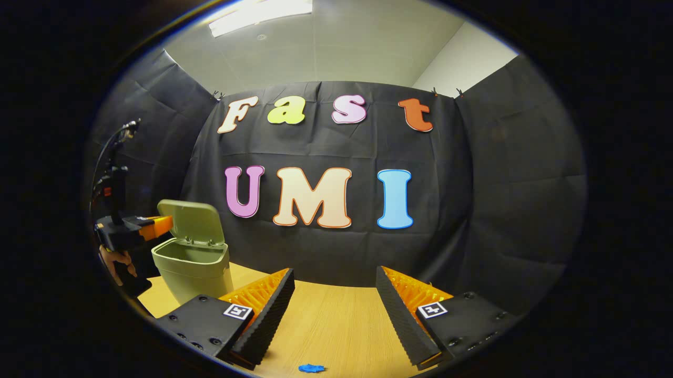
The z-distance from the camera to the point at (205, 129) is 966 mm.
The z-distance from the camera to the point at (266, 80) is 2007 mm.
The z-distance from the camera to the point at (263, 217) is 836 mm.
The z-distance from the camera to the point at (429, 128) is 852 mm.
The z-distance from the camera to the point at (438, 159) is 795 mm.
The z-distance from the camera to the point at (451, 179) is 765 mm.
